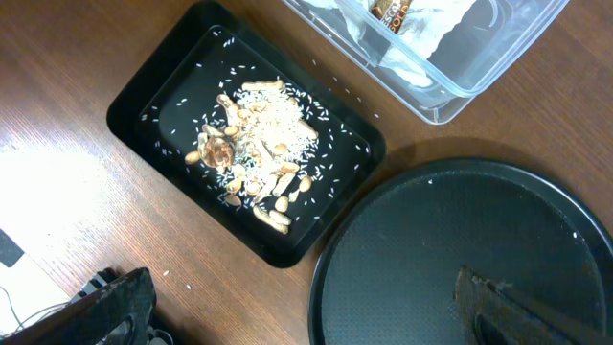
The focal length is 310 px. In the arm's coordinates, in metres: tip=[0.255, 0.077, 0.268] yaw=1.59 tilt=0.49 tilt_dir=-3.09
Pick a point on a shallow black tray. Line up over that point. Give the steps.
Shallow black tray: pixel (209, 46)
Spot straight below the gripper: (310, 210)
Gap right in the picture: about -0.126 m
Gap up in the picture: about 0.198 m
Picture right, in the arm's axes = (cos(yaw), sin(yaw)) = (cos(1.59), sin(1.59)) = (-0.019, 1.000)
Picture up, in the arm's axes = (-sin(yaw), cos(yaw)) = (-1.000, -0.019)
Move = gap right * picture right + gap up * picture up = -0.126 * (-0.019, 1.000) + 0.198 * (-1.000, -0.019) = (-0.196, -0.130) m
Target = tip + move = (0.255, 0.077) + (-0.196, -0.130) = (0.059, -0.053) m
Distance to move = sqrt((-0.196)^2 + (-0.130)^2) = 0.235 m
Lined up to begin with (within 0.02 m)? 0.235 >= 0.02, so no
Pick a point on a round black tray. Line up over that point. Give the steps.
Round black tray: pixel (473, 212)
Spot straight below the gripper: (310, 210)
Gap right in the picture: about 0.196 m
Gap up in the picture: about -0.001 m
Picture right, in the arm's axes = (cos(yaw), sin(yaw)) = (cos(1.59), sin(1.59)) = (-0.019, 1.000)
Picture up, in the arm's axes = (-sin(yaw), cos(yaw)) = (-1.000, -0.019)
Move = gap right * picture right + gap up * picture up = 0.196 * (-0.019, 1.000) + (-0.001) * (-1.000, -0.019) = (-0.003, 0.196) m
Target = tip + move = (0.255, 0.077) + (-0.003, 0.196) = (0.252, 0.273) m
Distance to move = sqrt((-0.003)^2 + 0.196^2) = 0.196 m
Lined up to begin with (within 0.02 m)? 0.196 >= 0.02, so no
